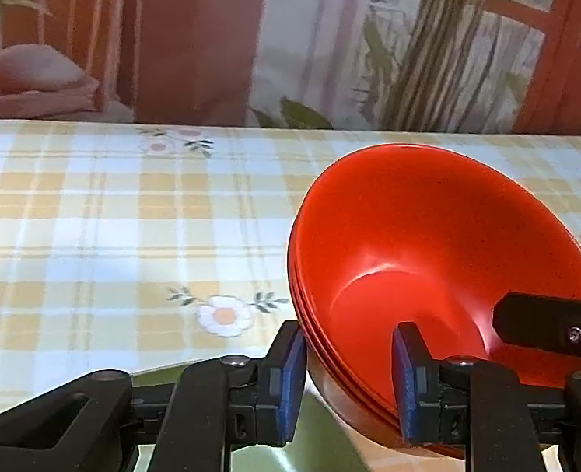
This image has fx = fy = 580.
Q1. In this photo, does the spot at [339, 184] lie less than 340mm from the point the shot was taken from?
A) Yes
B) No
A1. A) Yes

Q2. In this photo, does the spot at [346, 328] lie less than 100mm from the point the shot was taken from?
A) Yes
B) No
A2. B) No

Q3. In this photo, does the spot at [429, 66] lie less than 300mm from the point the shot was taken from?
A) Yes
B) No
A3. B) No

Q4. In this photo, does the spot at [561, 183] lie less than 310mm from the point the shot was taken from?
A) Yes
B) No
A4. B) No

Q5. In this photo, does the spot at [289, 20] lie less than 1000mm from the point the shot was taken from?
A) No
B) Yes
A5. B) Yes

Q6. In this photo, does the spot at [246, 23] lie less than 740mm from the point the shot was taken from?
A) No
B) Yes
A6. B) Yes

